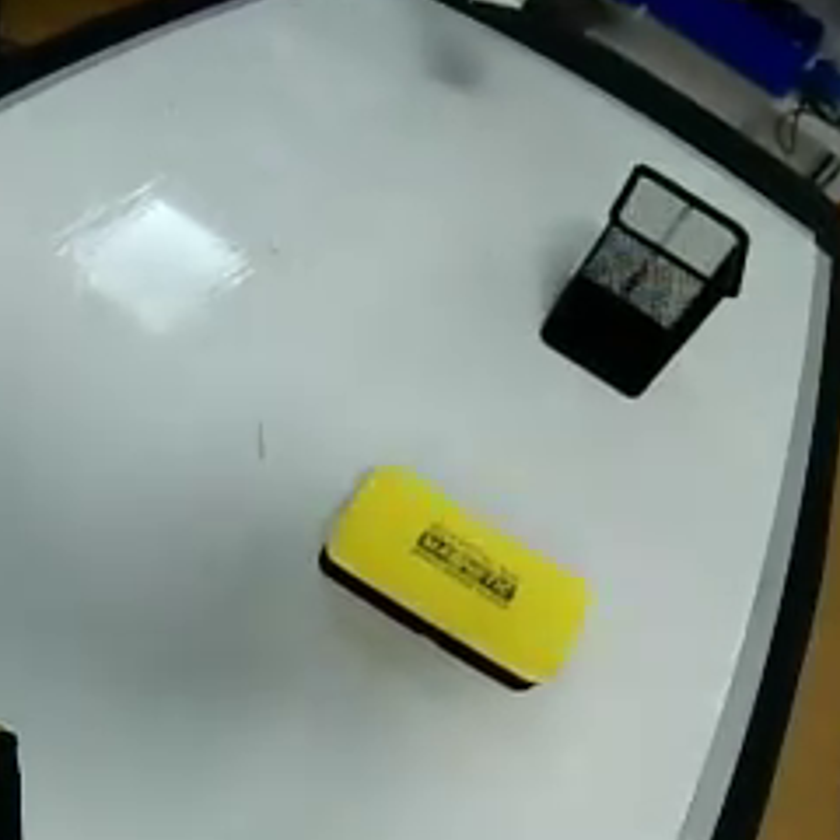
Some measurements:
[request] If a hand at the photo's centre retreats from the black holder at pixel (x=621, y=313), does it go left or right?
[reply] left
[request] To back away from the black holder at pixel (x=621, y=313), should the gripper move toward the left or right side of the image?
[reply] left
